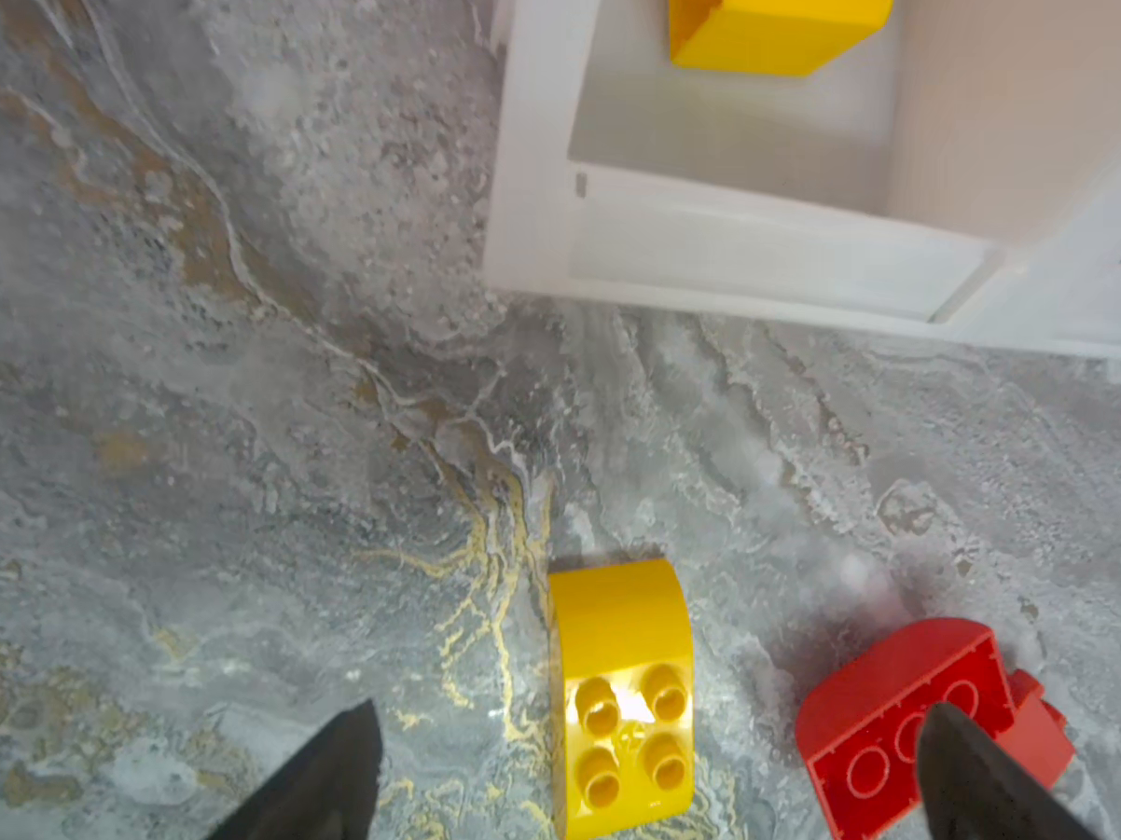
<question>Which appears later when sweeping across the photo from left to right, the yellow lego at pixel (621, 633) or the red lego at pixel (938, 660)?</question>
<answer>the red lego</answer>
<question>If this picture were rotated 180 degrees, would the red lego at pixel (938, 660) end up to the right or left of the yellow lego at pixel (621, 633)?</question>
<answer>left</answer>
